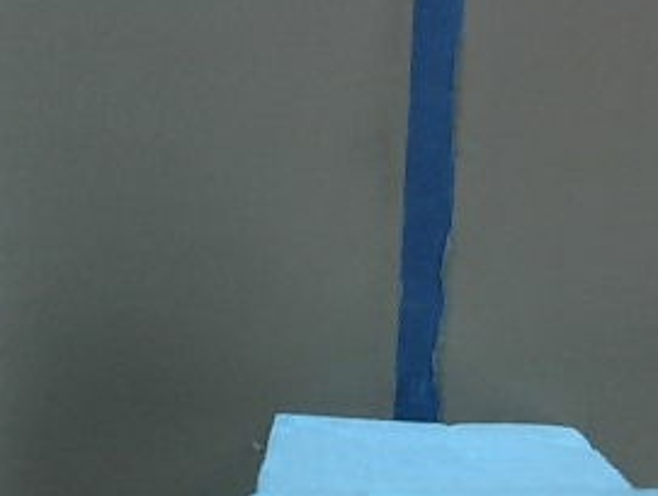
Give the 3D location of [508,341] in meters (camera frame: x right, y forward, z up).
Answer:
(0.036, 0.227, -0.019)

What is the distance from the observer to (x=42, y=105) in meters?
0.23

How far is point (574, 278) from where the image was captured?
0.23 m

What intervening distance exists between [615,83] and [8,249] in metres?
0.13

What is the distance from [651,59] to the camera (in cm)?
22.4

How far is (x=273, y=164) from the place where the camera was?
22.6 cm

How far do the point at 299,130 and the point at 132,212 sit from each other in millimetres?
37

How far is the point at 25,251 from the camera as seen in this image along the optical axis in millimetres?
228

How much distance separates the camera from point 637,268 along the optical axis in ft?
0.74

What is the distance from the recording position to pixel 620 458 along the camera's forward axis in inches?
8.97

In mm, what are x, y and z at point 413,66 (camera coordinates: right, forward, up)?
(17, 225, 36)

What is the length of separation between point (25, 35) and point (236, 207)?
0.05 metres

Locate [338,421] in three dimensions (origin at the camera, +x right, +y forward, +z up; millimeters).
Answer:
(2, 219, -34)

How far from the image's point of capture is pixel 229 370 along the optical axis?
228mm

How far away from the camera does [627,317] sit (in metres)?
0.23

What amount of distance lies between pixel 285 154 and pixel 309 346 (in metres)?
0.04

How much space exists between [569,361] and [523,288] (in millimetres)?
18
